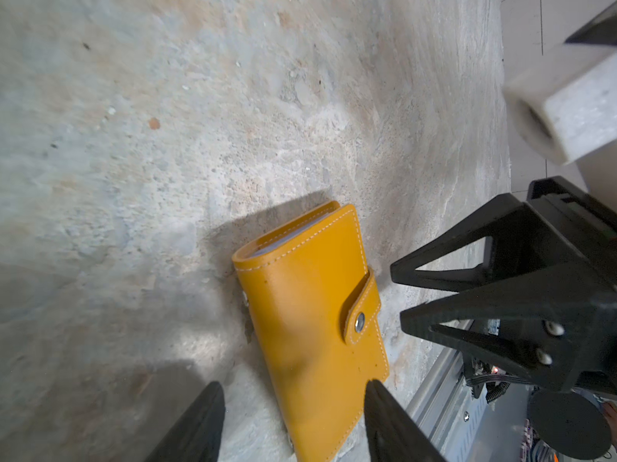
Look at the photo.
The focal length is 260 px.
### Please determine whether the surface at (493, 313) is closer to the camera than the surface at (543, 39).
yes

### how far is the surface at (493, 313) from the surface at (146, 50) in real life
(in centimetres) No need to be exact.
17cm

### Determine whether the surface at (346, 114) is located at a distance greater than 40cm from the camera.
no

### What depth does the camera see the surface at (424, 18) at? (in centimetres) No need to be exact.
26cm

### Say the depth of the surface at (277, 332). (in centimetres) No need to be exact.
10cm

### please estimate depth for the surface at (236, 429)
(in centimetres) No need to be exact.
11cm

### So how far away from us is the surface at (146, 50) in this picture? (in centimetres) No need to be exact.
9cm

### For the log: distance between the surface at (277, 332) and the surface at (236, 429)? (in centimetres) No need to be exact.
5cm

